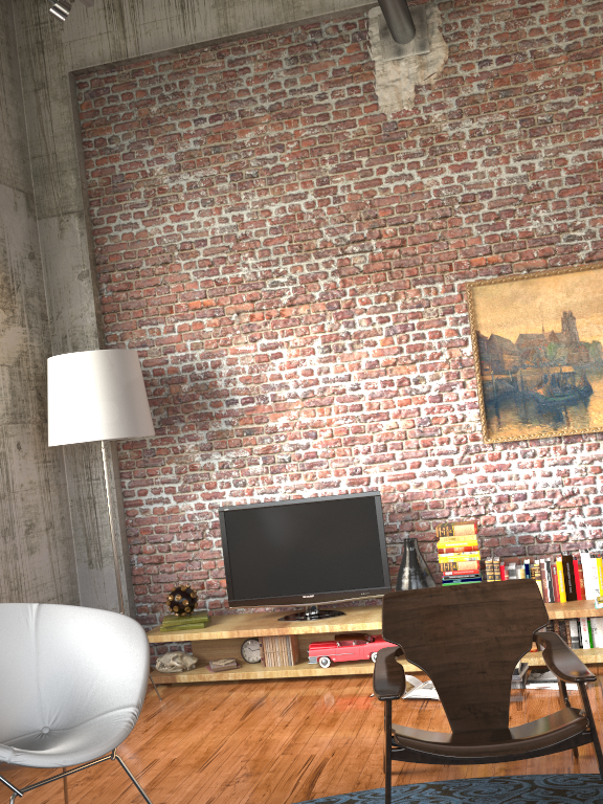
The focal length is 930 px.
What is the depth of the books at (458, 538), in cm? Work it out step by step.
Edges: (439, 540), (477, 536)
Real span ≈ 24.9 cm
Span in the image = sqrt((477 - 439)^2 + (540 - 536)^2) = 38 px
Distance = focal length * real span / span in the image = 930 * 24.9 / 38 = 609.4 cm
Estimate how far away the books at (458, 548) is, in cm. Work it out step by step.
Edges: (436, 551), (478, 546)
Real span ≈ 27.1 cm
Span in the image = sqrt((478 - 436)^2 + (551 - 546)^2) = 42 px
Distance = focal length * real span / span in the image = 930 * 27.1 / 42 = 600.1 cm
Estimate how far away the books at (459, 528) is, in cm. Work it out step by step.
Edges: (435, 531), (478, 526)
Real span ≈ 27.5 cm
Span in the image = sqrt((478 - 435)^2 + (531 - 526)^2) = 43 px
Distance = focal length * real span / span in the image = 930 * 27.5 / 43 = 594.8 cm
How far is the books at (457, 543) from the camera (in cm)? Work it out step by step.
Edges: (437, 543), (477, 541)
Real span ≈ 26.2 cm
Span in the image = sqrt((477 - 437)^2 + (543 - 541)^2) = 40 px
Distance = focal length * real span / span in the image = 930 * 26.2 / 40 = 609.1 cm
